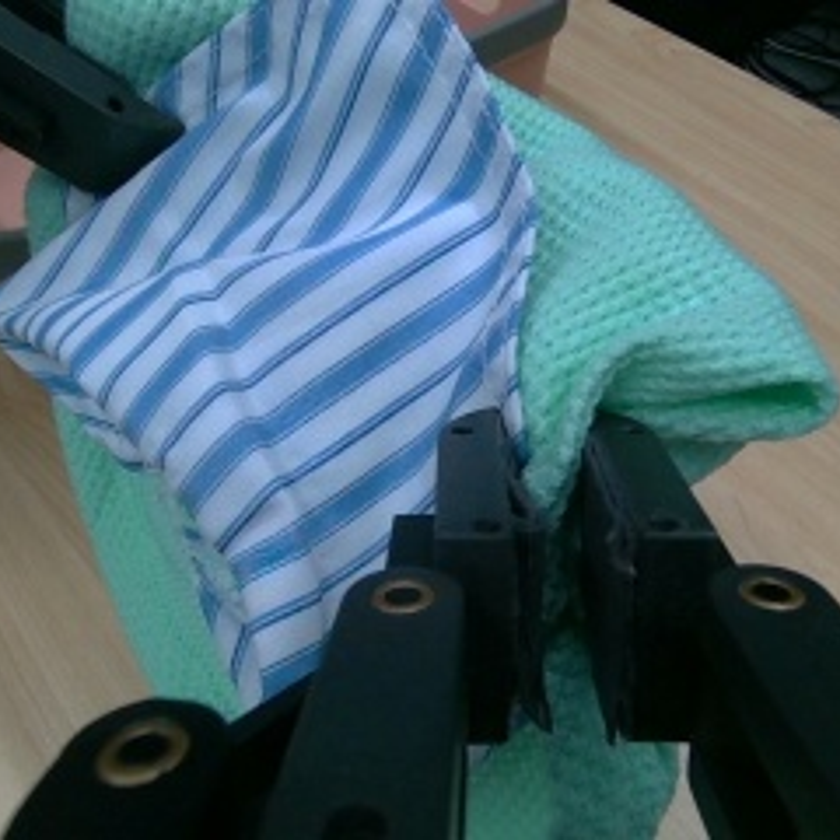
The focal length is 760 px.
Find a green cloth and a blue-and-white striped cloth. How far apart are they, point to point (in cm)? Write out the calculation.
Green cloth: at (663, 341), depth ≈ 9.1 cm
Blue-and-white striped cloth: at (260, 313), depth ≈ 10.9 cm
Difference across the image ≈ 5.3 cm
Depth difference = 10.9 - 9.1 = 1.8 cm
Total distance = √(difference across the image² + depth difference²) = √(5.3² + 1.8²) = 5.6 cm
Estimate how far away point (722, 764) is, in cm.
6.6
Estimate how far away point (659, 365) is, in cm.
9.2
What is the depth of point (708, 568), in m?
0.071
